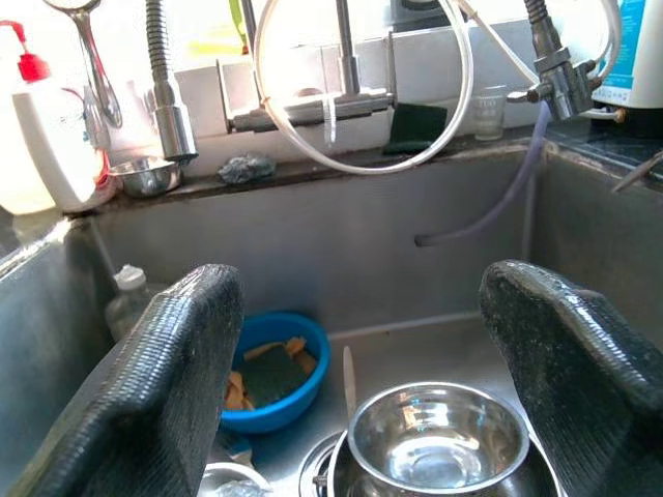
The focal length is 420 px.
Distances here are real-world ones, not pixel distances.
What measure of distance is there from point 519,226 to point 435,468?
297mm

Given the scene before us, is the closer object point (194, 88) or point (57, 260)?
point (57, 260)

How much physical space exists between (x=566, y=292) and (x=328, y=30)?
1.479ft

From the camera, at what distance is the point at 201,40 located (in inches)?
19.48

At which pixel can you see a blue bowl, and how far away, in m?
(271, 373), 0.482 m

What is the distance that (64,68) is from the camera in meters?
0.438

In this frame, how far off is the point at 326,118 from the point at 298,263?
0.586ft

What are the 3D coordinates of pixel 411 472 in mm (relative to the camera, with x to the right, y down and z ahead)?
(68, 201, 363)

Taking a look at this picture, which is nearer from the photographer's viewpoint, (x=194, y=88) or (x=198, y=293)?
(x=198, y=293)

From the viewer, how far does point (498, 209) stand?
0.496 m

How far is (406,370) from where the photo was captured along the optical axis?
1.572 ft

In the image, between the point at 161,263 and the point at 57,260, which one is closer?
the point at 57,260

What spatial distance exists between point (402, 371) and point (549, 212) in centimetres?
24.5

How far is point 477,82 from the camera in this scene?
1.631ft

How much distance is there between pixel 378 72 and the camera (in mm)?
466

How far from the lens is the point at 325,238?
49.9 centimetres

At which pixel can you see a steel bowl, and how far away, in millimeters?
(439, 446), 379 millimeters

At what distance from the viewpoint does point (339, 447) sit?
371mm

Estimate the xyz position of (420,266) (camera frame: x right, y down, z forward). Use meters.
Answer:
(0.107, 0.025, 0.521)
